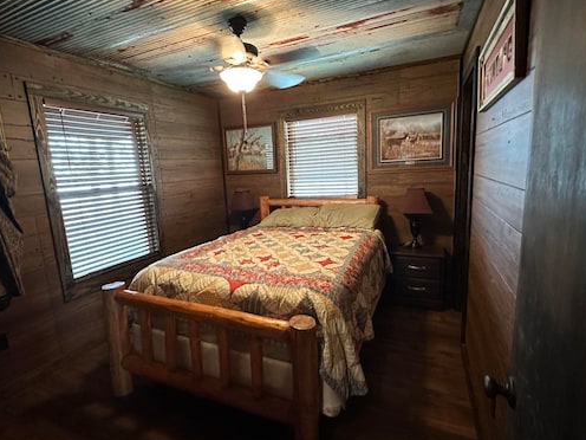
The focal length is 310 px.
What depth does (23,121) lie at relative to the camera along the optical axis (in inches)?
80.3

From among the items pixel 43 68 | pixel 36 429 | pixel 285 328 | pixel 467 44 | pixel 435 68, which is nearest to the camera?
pixel 285 328

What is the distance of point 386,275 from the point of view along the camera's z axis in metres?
3.09

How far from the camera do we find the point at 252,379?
1.58 m

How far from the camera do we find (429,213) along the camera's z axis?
118 inches

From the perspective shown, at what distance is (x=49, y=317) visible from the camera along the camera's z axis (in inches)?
88.0

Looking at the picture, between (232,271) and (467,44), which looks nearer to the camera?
(232,271)

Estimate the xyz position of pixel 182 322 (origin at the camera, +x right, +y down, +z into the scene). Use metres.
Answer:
(-0.67, 0.62, 1.82)

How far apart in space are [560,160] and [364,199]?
3.01 m

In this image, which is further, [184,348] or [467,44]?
[467,44]

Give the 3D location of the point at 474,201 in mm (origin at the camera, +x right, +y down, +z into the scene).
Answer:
(1151, -117, 2000)

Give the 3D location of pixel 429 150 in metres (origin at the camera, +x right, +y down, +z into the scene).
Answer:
(1.40, -0.71, 3.21)

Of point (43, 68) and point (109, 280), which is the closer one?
point (43, 68)

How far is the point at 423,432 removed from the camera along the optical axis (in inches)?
66.1

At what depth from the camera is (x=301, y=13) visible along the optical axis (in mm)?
1996

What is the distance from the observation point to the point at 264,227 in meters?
3.39

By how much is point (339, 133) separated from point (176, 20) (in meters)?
2.07

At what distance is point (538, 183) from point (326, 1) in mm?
1803

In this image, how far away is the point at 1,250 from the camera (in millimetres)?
1807

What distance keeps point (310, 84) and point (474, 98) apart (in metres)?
1.97

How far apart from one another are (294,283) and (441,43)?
241cm

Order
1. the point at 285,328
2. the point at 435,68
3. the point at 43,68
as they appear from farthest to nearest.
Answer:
the point at 435,68, the point at 43,68, the point at 285,328

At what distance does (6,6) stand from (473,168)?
9.70 feet
